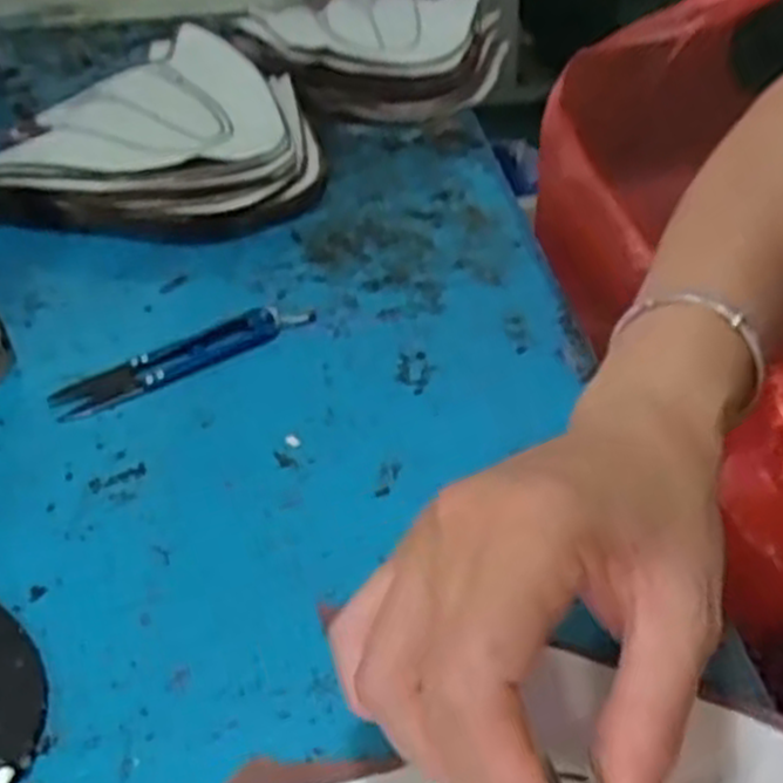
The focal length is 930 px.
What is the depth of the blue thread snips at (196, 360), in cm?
42.8
